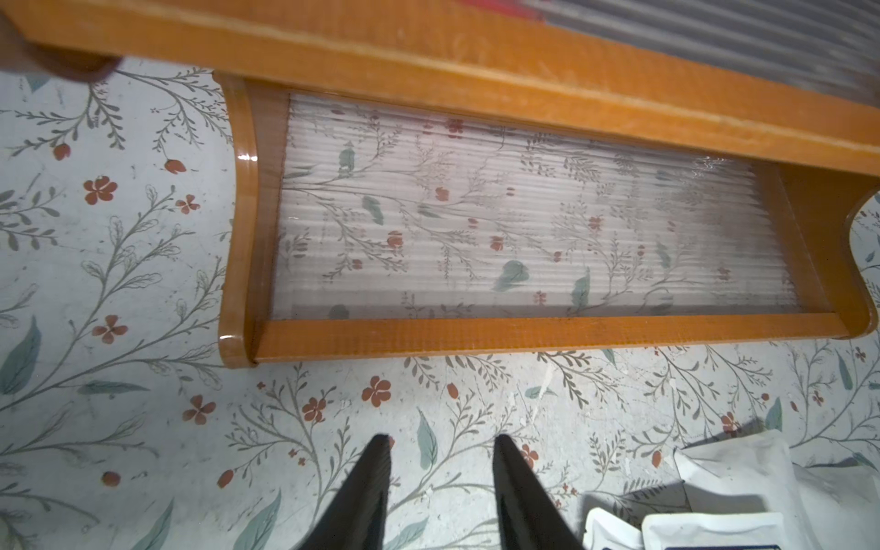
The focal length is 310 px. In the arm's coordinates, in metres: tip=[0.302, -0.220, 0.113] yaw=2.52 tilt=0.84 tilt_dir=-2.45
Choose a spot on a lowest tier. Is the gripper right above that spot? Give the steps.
Lowest tier: at (523, 229)
Where the gripper would land: (394, 419)
Offset right in the image ≈ 0.095 m
Offset up in the image ≈ 0.128 m
Image right, in the arm's axes = (cos(yaw), sin(yaw)) = (cos(2.52), sin(2.52)) = (-0.813, 0.582)
Image up, in the arm's axes = (-sin(yaw), cos(yaw)) = (-0.582, -0.813)
Move = offset right × image right + offset up × image up = 0.095 × (-0.813, 0.582) + 0.128 × (-0.582, -0.813) = (-0.152, -0.049) m
New position = tip + move = (0.302, -0.220) + (-0.152, -0.049) = (0.150, -0.269) m
Length of the move = √((-0.152)² + (-0.049)²) = 0.160 m
Lined up (within 0.02 m)? 0.160 ≥ 0.02, so no
